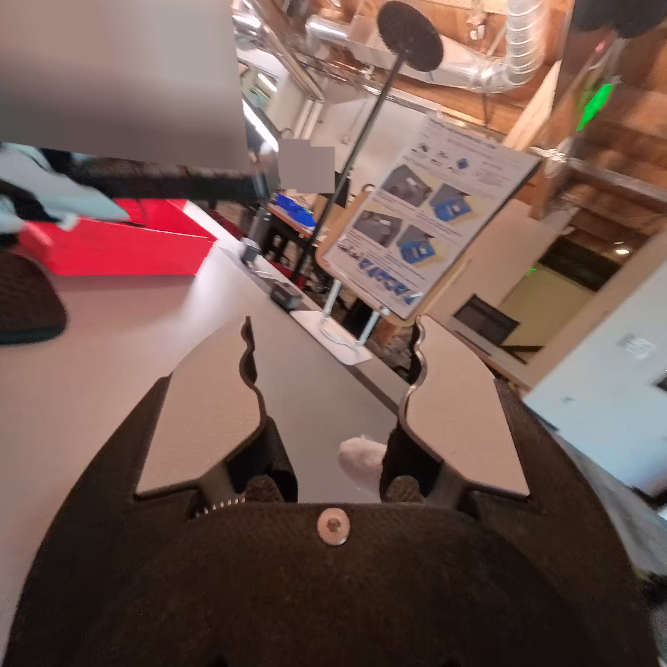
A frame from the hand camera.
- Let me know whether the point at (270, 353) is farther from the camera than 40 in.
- no
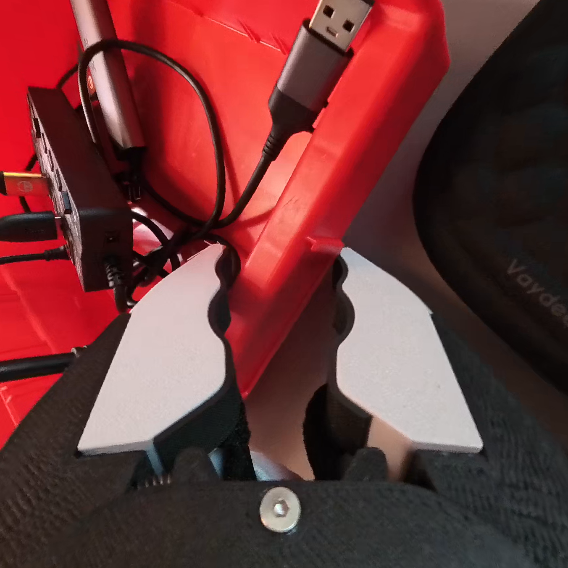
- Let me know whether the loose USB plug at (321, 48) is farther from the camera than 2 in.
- yes
